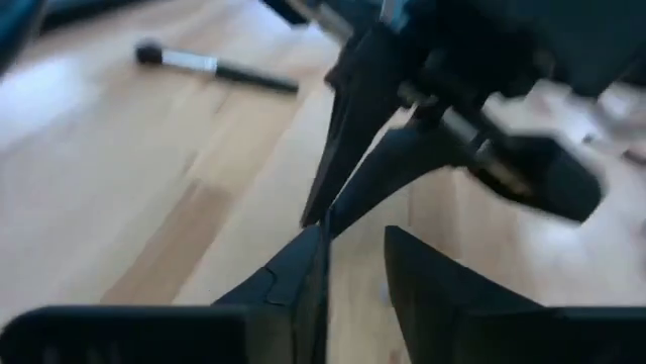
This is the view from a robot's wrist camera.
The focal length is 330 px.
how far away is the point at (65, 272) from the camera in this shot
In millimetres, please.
146mm
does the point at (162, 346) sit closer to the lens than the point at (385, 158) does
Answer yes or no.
yes
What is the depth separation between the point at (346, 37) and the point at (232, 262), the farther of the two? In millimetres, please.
26mm
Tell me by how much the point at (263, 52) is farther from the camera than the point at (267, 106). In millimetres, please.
84mm
